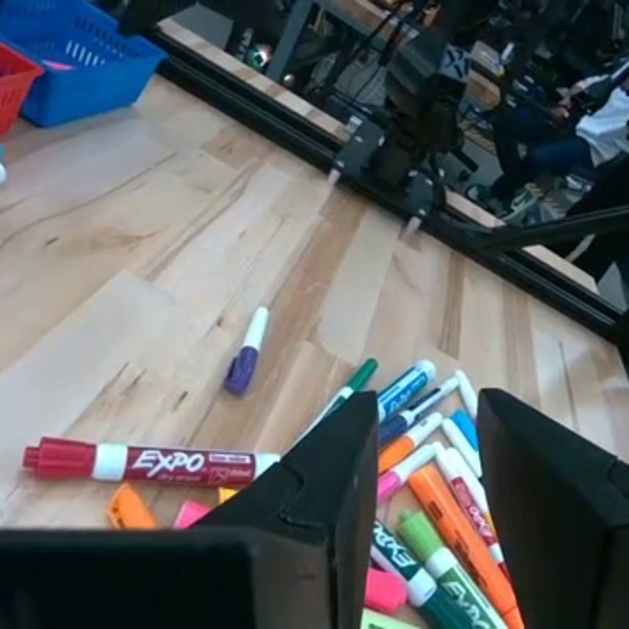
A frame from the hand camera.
The red marker near [60, 460]: which way does the blue marker near [418, 376] have to move to get there, right or left?
=> left
Up or down: where is the green marker near [418, 533] in the image relative to the purple marker near [240, 376]?
=> down
To get the purple marker near [240, 376] over to the blue marker near [418, 376], would it have to go right or left in the image?
=> right
Would the gripper's fingertips stop short of the red marker near [60, 460] on a forward move of 92 millimeters? (Y/N)
=> Y
The blue marker near [418, 376] stays put; to reach it, must the red marker near [60, 460] move farther from the camera or closer to it?
=> farther
Along the gripper's pointing axis, does a displacement of 240 millimeters bring the fingertips beyond the plane level with the green marker near [418, 533]? (Y/N)
=> Y
right or left: where does the green marker near [418, 533] have to go to get to the red marker near [60, 460]?
=> left
Quick question: up or down in the image to get the gripper away from the red marker near [60, 460]?
=> up
